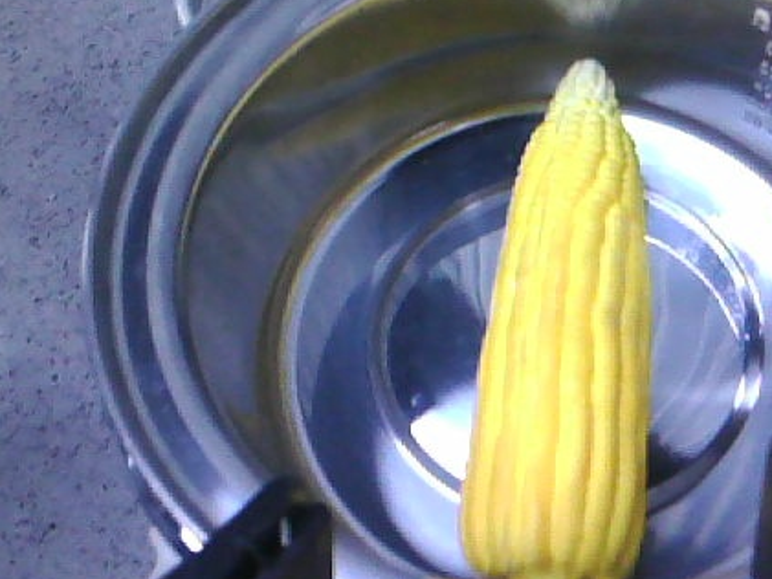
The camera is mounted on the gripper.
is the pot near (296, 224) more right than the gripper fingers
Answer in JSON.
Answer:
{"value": false}
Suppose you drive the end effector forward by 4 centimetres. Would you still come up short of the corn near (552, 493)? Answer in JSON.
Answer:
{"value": true}
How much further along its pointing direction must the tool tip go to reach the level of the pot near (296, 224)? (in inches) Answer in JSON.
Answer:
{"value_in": 7.1}
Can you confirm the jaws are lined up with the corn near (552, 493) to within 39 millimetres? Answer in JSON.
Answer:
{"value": false}
